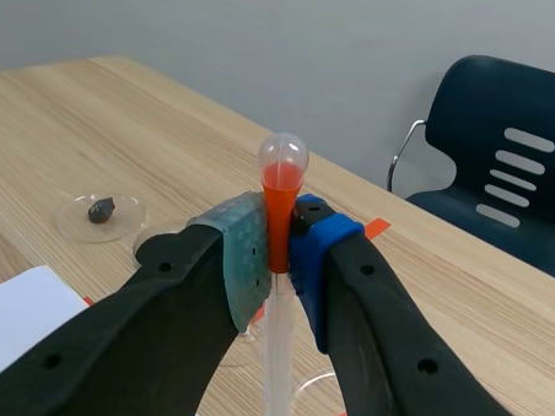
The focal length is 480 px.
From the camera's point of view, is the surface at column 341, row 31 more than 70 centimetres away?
Yes.

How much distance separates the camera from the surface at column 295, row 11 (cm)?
107.5 centimetres.

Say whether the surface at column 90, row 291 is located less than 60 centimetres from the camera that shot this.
Yes.

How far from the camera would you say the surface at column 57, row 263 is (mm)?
477 millimetres.

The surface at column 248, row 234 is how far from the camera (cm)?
11.1 centimetres.

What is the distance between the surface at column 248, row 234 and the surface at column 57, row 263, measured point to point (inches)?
16.6 inches.

